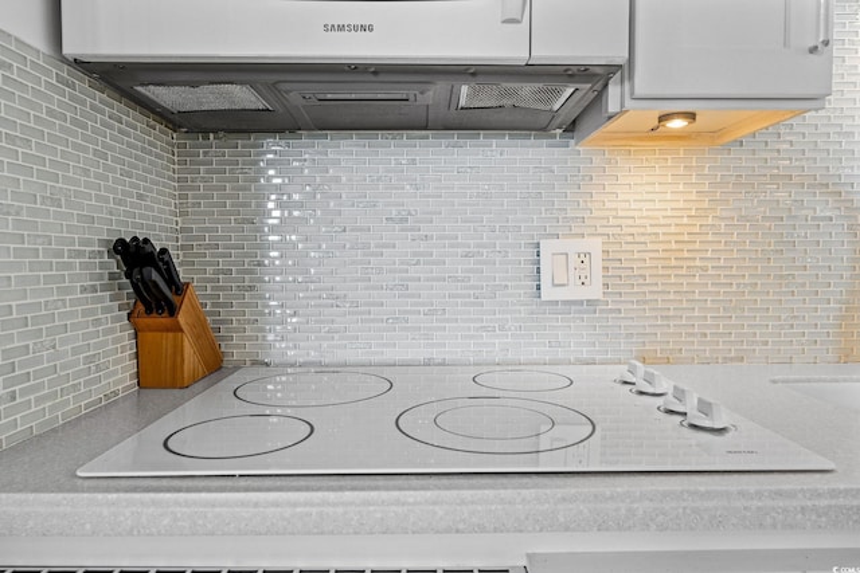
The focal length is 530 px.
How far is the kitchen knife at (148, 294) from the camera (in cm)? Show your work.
Edges: (138, 267), (152, 314)
Physical size parallel to the image plane ≈ 9.4 cm
Apparent size = sqrt((152 - 138)^2 + (314 - 267)^2) = 49 px
Distance = focal length * physical size / apparent size = 530 * 9.4 / 49 = 101.7 cm
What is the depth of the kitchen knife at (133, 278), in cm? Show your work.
Edges: (133, 236), (148, 312)
Physical size parallel to the image plane ≈ 14.6 cm
Apparent size = sqrt((148 - 133)^2 + (312 - 236)^2) = 77 px
Distance = focal length * physical size / apparent size = 530 * 14.6 / 77 = 100.5 cm
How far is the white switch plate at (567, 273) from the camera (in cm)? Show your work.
Edges: (539, 267), (602, 267)
Physical size parallel to the image plane ≈ 15.0 cm
Apparent size = 602 - 539 = 63 px
Distance = focal length * physical size / apparent size = 530 * 15.0 / 63 = 126.2 cm
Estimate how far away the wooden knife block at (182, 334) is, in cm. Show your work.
Edges: (138, 301), (171, 389)
Physical size parallel to the image plane ≈ 19.5 cm
Apparent size = sqrt((171 - 138)^2 + (389 - 301)^2) = 94 px
Distance = focal length * physical size / apparent size = 530 * 19.5 / 94 = 109.9 cm
